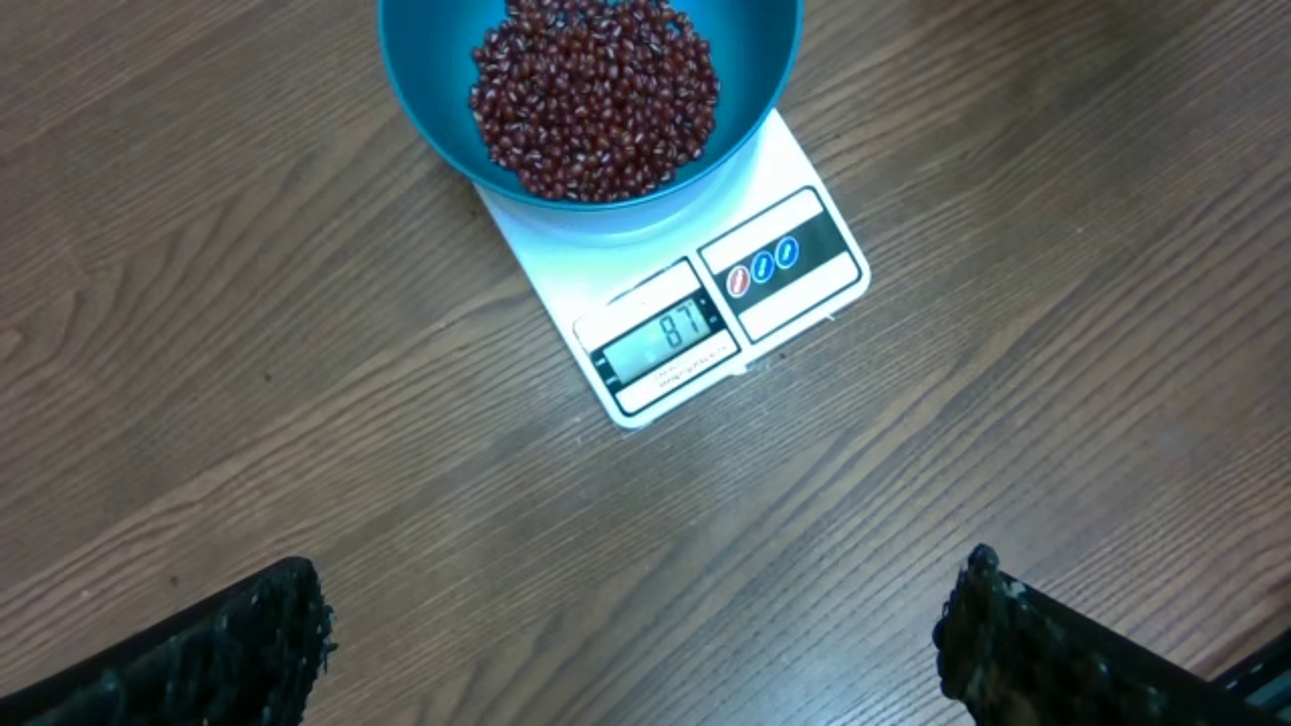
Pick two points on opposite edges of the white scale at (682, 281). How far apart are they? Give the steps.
True size ≈ 15.2 cm
Opposite edges: (552, 314), (812, 167)
Apparent size = √((812 - 552)² + (314 - 167)²) = 299 px
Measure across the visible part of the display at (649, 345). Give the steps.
True size ≈ 5.1 cm
Opposite edges: (614, 367), (700, 315)
Apparent size = √((700 - 614)² + (367 - 315)²) = 100 px
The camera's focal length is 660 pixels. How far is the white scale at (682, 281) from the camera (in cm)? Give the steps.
Depth = focal length · true size / apparent size = 660 · 15.2 / 299 = 33.6 cm
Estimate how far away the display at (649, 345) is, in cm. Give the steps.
Depth = focal length · true size / apparent size = 660 · 5.1 / 100 = 33.7 cm
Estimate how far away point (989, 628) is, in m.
0.088
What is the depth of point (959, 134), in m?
0.355
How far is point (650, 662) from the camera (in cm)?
33.6
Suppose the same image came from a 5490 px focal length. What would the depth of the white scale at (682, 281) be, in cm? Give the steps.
Depth = focal length · true size / apparent size = 5490 · 15.2 / 299 = 279.1 cm
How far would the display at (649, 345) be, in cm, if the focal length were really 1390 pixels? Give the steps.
Depth = focal length · true size / apparent size = 1390 · 5.1 / 100 = 70.9 cm
